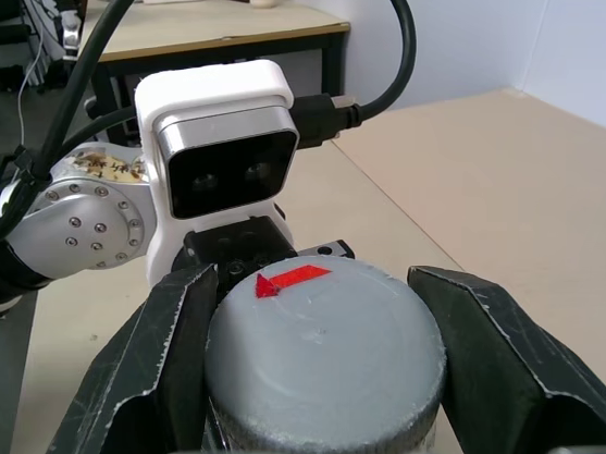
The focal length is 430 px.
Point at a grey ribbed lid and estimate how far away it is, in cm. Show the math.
Location: (324, 370)
Opposite edges: (206, 349), (441, 385)
Apparent size = √((441 − 206)² + (385 − 349)²) = 238 px
True size ≈ 4.5 cm
Depth = focal length × true size ÷ apparent size = 430 × 4.5 ÷ 238 = 8.1 cm
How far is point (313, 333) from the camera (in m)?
0.084
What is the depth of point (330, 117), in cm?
15.1
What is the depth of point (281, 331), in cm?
8.5
